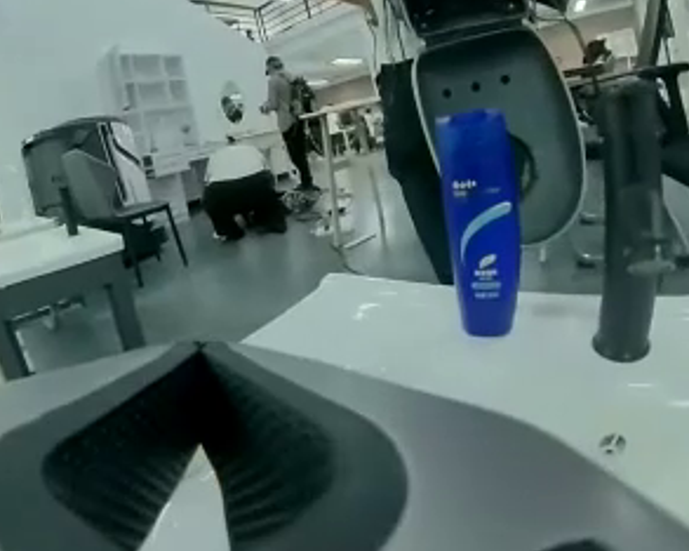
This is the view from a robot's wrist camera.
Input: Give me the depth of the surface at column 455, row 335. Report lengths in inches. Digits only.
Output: 13.1
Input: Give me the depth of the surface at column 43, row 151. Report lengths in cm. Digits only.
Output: 159.1
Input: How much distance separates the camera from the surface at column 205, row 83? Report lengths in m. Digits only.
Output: 3.429
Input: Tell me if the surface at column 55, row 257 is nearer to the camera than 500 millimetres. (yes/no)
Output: no
